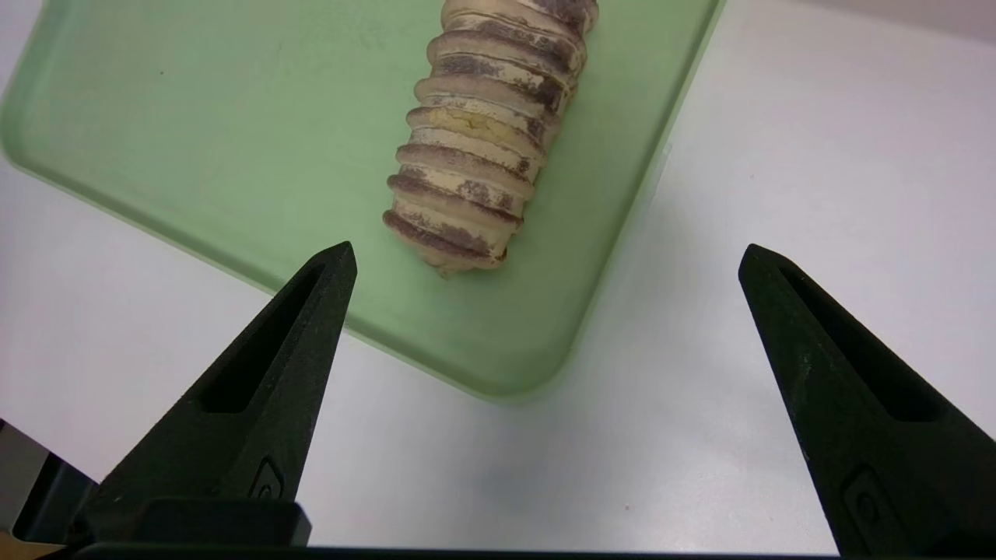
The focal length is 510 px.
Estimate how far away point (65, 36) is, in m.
0.317
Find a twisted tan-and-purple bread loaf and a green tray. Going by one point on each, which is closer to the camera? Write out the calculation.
Twisted tan-and-purple bread loaf: pixel (506, 53), depth ≈ 21.0 cm
Green tray: pixel (205, 111), depth ≈ 28.9 cm
Compare the depths: 21.0 < 28.9
Closer: twisted tan-and-purple bread loaf
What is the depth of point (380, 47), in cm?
27.0
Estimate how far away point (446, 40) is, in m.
0.217
